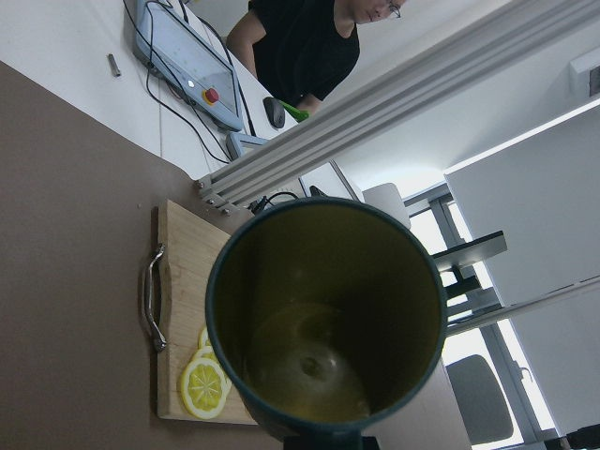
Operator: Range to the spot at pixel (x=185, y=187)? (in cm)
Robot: 57.3
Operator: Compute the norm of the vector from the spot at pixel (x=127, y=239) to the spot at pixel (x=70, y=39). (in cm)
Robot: 40.6
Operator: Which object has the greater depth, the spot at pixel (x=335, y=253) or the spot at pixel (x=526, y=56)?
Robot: spot at pixel (x=526, y=56)
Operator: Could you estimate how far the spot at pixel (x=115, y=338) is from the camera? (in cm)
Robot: 39.1
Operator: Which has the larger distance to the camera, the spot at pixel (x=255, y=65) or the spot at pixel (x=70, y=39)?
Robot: spot at pixel (x=255, y=65)
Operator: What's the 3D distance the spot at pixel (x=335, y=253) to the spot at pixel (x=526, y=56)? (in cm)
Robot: 40.5
